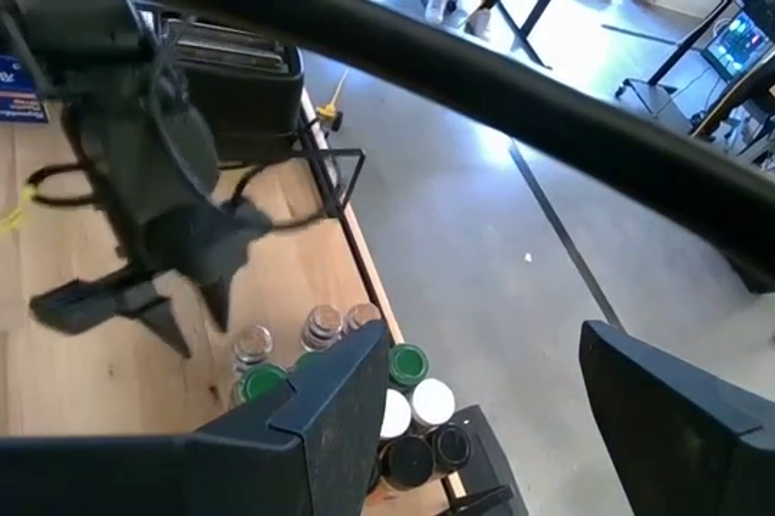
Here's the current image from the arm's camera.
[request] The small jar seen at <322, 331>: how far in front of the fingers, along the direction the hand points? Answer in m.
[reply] 0.350 m
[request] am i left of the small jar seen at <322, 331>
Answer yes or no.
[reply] no
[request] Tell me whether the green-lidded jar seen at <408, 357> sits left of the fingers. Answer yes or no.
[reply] yes
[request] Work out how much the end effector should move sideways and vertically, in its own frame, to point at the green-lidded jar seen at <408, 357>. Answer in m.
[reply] left: 0.047 m, down: 0.204 m
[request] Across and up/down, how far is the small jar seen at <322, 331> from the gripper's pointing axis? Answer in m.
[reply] left: 0.144 m, down: 0.195 m
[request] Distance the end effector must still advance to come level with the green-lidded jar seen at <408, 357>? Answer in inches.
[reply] 12.3 in
